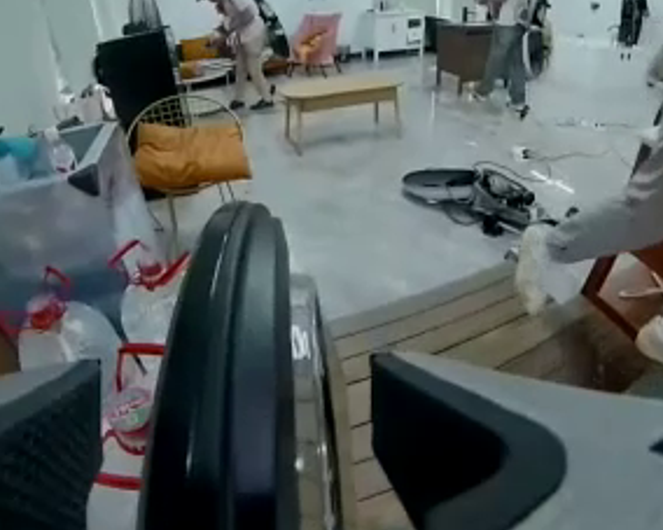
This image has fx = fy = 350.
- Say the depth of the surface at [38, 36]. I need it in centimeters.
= 159.5
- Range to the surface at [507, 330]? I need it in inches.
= 48.7
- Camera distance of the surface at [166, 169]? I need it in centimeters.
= 125.1
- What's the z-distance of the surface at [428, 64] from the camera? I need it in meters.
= 5.151
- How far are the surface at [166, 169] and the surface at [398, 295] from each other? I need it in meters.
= 1.083
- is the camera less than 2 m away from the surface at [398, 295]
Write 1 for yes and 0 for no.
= 1
